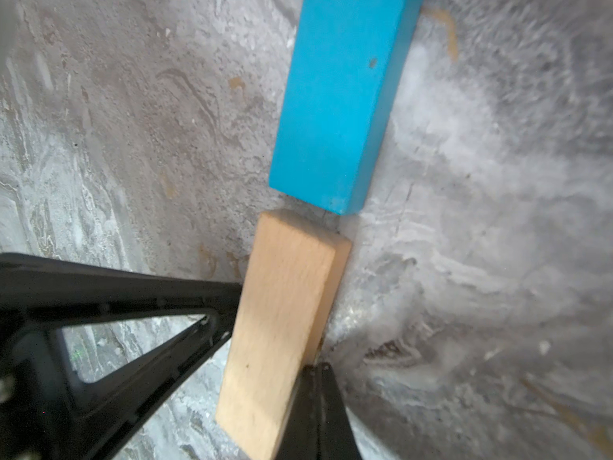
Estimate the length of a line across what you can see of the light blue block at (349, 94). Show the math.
Actual span ≈ 3.0 cm
Edge pixels: (288, 77), (391, 107)
Apparent span = √((391 − 288)² + (107 − 77)²) = 107 px
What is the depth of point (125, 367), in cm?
9.1
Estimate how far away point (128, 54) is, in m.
0.138
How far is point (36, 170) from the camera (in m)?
0.214
